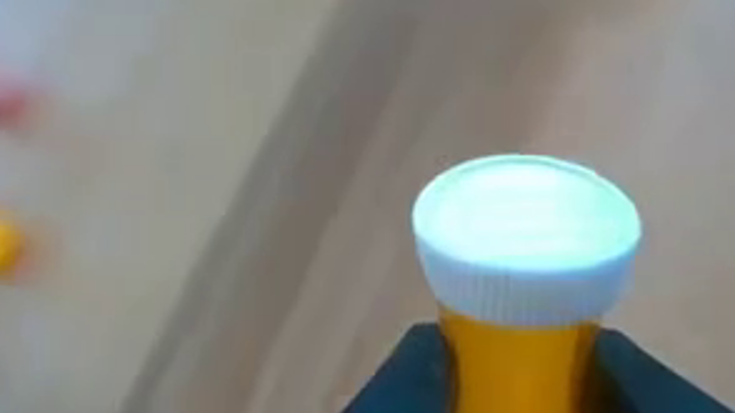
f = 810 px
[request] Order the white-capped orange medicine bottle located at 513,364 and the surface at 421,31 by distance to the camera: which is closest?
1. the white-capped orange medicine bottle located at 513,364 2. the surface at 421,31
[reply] 1
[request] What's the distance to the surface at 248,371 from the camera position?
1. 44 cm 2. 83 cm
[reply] 1
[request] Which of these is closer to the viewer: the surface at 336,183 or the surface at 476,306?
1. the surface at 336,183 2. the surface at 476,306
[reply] 2
